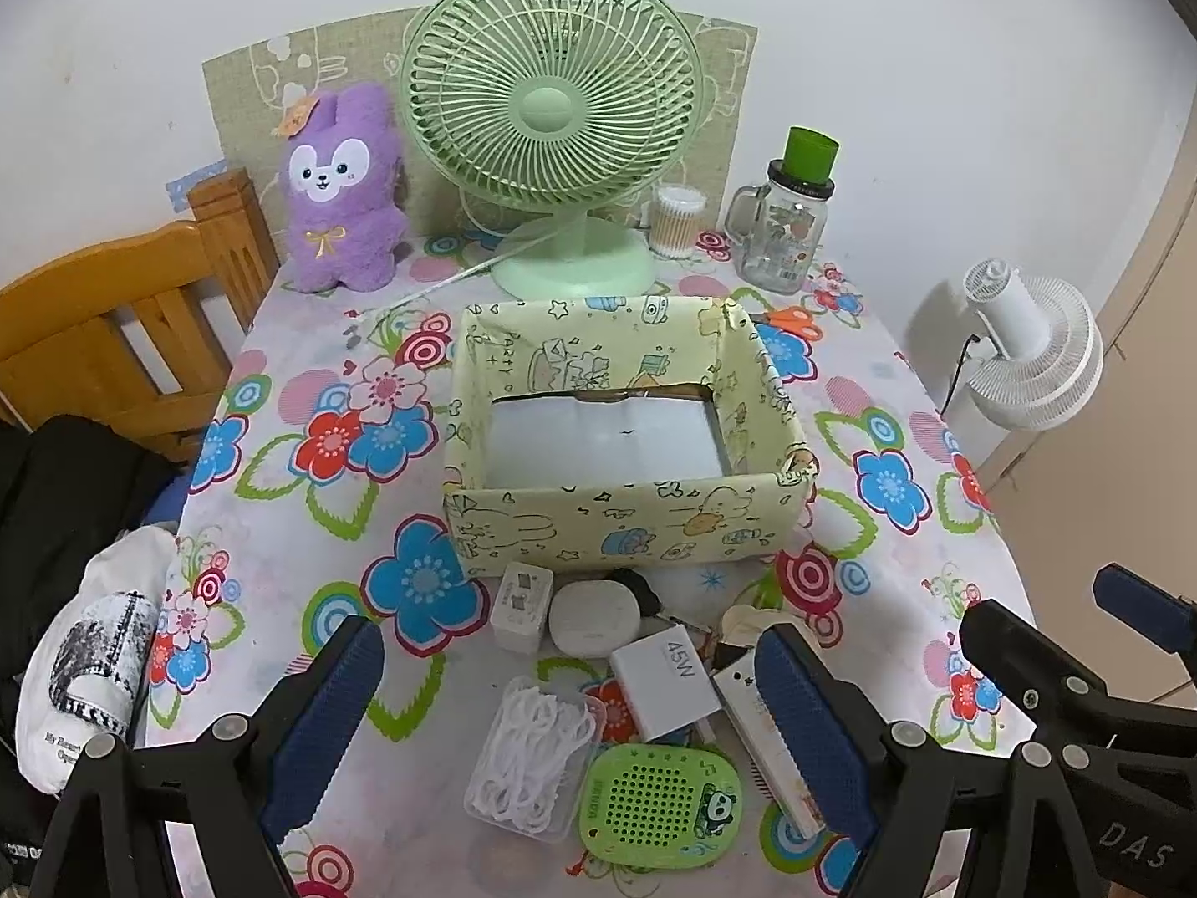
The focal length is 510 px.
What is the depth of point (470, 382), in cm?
29.4
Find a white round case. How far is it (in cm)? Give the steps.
Position in the image: (593, 617)
Edge pixels: (594, 579), (594, 658)
Apparent size = 658 - 579 = 79 px
Actual size ≈ 4.7 cm
Depth = focal length · actual size / apparent size = 510 · 4.7 / 79 = 30.3 cm
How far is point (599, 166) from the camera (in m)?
0.320
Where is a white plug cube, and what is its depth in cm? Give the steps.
Position in the image: (522, 604)
Edge pixels: (496, 602), (546, 613)
Apparent size = √((546 - 496)² + (613 - 602)²) = 51 px
Actual size ≈ 2.8 cm
Depth = focal length · actual size / apparent size = 510 · 2.8 / 51 = 28.0 cm
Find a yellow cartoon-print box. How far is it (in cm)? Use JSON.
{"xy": [629, 521], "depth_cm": 26.2}
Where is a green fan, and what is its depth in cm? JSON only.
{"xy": [554, 115], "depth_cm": 27.9}
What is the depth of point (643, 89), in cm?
26.4
